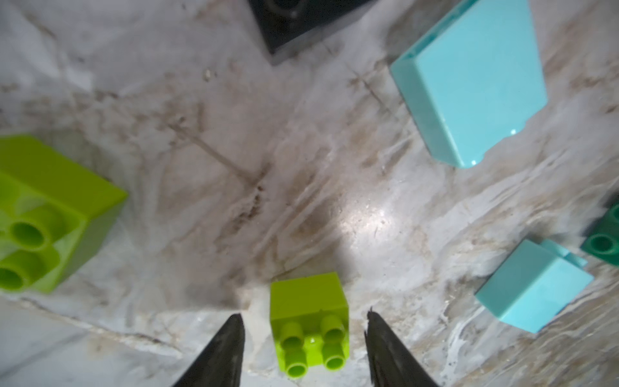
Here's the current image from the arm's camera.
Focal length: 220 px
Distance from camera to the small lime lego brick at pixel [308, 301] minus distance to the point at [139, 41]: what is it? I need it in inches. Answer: 1.0 inches.
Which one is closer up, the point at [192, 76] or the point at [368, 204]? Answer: The point at [192, 76].
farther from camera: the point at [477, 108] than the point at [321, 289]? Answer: No.
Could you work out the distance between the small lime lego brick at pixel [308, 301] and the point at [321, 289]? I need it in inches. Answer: 0.3 inches.
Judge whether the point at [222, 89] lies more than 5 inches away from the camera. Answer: No.
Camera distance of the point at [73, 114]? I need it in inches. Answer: 2.7 inches.
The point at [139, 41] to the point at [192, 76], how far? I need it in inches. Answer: 0.6 inches.
